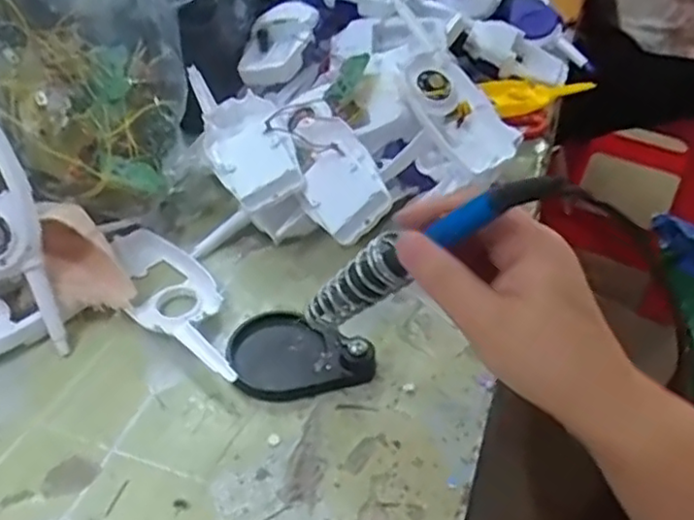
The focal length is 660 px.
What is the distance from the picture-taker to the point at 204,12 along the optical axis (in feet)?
1.811

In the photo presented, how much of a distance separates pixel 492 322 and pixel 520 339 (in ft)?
0.045

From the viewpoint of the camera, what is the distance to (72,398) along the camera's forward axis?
15.87 inches

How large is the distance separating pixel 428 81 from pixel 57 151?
27.9 centimetres

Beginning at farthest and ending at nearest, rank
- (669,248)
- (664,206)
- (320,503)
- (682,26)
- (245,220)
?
(664,206) > (682,26) > (669,248) > (245,220) > (320,503)

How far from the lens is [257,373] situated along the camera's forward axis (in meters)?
0.415

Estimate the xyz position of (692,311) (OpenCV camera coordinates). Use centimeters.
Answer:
(41.9, 6.3, 79.4)

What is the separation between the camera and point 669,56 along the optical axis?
3.537 feet

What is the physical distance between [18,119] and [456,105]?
327 mm

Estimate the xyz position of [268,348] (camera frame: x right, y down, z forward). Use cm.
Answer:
(-5.1, 5.8, 42.8)

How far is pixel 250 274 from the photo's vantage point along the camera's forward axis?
1.621 feet

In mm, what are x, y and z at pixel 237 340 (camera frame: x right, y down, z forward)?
(-72, 52, 429)

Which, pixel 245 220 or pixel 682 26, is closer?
pixel 245 220

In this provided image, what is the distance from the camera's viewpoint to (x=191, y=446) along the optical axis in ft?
1.252

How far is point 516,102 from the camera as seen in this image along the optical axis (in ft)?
2.100

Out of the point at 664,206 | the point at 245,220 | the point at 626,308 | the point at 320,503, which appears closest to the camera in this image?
the point at 320,503

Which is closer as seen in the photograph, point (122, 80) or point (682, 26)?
point (122, 80)

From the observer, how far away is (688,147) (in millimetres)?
1393

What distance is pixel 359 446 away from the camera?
384mm

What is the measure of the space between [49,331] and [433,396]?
25.2 centimetres

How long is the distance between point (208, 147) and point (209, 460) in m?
0.254

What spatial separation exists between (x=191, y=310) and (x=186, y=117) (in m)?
0.170

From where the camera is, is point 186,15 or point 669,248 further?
point 669,248
